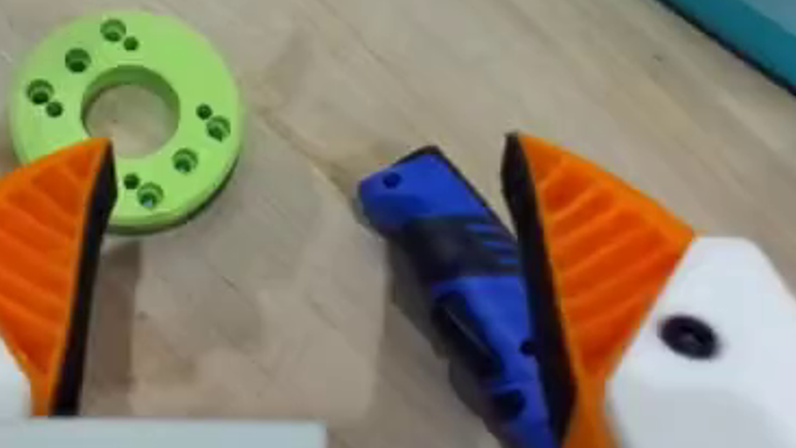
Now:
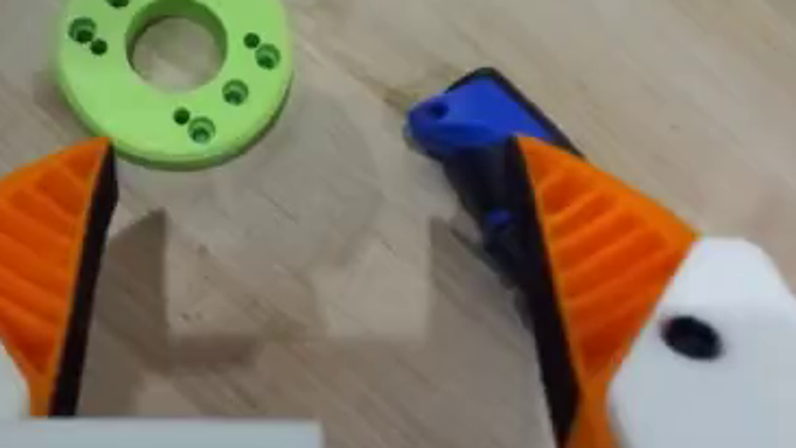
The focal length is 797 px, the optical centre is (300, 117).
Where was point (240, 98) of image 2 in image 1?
[189, 167]
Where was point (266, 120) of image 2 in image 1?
[213, 189]
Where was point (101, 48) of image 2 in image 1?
[56, 111]
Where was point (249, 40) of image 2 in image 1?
[201, 111]
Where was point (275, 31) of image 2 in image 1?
[226, 104]
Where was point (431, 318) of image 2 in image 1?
[362, 391]
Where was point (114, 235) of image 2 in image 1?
hidden
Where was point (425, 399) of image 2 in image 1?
out of view
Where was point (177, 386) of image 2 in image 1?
out of view
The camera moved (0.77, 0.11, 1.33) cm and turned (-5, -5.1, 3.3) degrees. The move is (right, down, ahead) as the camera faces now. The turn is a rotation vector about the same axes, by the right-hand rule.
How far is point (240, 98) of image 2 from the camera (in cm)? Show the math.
Same point in image 1: (189, 167)
Lens distortion: small
Without the rotation = (189, 167) rotated by (5, 5.1, -3.3) degrees = (262, 101)
Disparity in x = 262 - 240 = 22 px
Pixels from centre = 262 - 300 = -38 px
Depth = (focal length · move right - pixels from centre · move ahead) / disparity = (797 · 0.77 - (-38) · 1.33) / 22 = (613.69 - (-50.54)) / 22 = 664.23 / 22 = 30.2 cm
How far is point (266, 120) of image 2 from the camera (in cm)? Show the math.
Same point in image 1: (213, 189)
Lens distortion: small
Without the rotation = (213, 189) rotated by (5, 5.1, -3.3) degrees = (287, 122)
Disparity in x = 287 - 266 = 21 px
Pixels from centre = 287 - 300 = -13 px
Depth = (focal length · move right - pixels from centre · move ahead) / disparity = (797 · 0.77 - (-13) · 1.33) / 21 = (613.69 - (-17.29)) / 21 = 630.98 / 21 = 30.0 cm
